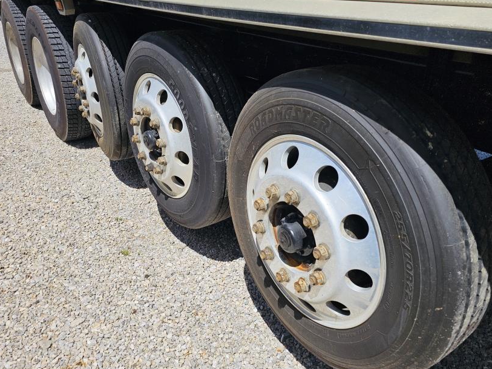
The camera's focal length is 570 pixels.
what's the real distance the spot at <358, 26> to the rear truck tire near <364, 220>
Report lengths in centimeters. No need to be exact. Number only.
57

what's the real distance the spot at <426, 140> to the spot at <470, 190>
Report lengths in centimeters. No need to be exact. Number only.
18

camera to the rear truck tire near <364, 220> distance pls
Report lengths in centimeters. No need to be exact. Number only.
167

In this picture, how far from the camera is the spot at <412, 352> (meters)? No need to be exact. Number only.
1.57

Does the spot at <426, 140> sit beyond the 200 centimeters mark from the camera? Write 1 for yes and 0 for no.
0

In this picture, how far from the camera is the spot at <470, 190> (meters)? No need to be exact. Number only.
1.48

